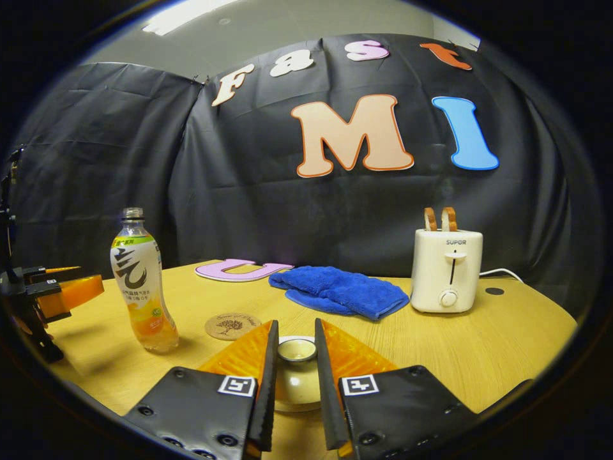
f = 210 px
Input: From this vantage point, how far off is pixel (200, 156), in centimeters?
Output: 90.8 centimeters
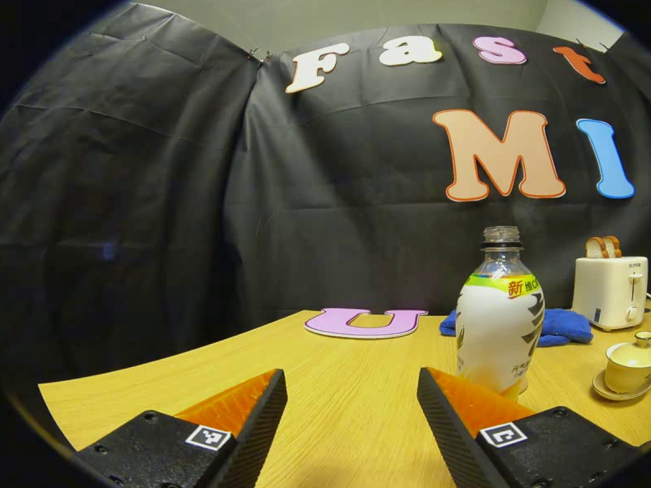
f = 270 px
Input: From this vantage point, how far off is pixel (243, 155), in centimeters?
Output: 91.2 centimeters
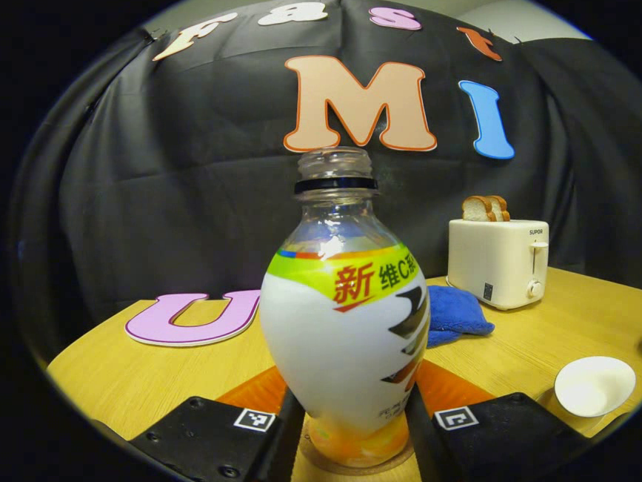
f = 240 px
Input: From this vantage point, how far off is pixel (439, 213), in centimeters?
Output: 56.2 centimeters
